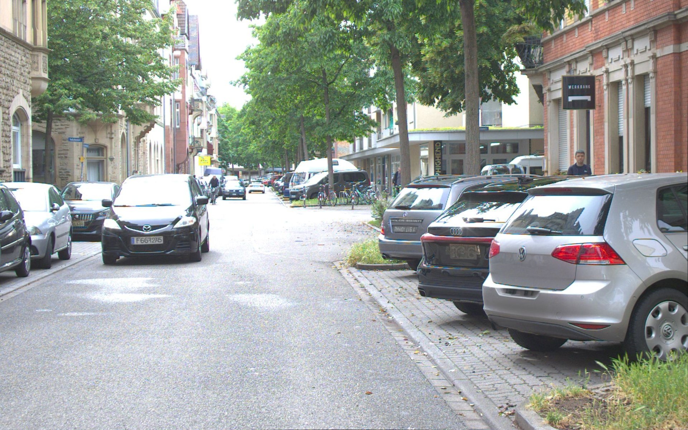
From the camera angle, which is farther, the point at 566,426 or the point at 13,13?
the point at 13,13

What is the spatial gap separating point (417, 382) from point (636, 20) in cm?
1916

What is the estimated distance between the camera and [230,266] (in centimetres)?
2082

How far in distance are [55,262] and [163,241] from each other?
1.95 m

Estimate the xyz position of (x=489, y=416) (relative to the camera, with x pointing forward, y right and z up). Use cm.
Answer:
(797, 96, -133)

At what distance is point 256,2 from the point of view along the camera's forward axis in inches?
1395

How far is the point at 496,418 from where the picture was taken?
791 cm

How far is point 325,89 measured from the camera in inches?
2556

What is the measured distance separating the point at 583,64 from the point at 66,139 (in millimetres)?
33425

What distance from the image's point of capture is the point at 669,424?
6.85 m

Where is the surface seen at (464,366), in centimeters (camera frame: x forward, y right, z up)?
(991, 99, -125)

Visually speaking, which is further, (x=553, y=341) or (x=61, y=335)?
(x=61, y=335)

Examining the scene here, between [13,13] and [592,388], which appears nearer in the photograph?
[592,388]

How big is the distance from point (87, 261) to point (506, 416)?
51.5 ft

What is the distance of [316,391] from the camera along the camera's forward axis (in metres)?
8.84

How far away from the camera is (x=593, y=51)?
99.0ft

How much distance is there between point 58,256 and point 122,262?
5.74ft

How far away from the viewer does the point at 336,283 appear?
17.2 m

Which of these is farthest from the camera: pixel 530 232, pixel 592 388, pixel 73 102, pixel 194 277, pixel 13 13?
pixel 73 102

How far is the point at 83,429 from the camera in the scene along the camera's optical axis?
24.9ft

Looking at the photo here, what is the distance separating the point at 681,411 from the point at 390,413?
189 cm

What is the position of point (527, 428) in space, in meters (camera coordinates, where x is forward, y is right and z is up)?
(7.37, 1.12, -1.30)

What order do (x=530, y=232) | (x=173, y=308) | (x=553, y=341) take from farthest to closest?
(x=173, y=308), (x=553, y=341), (x=530, y=232)
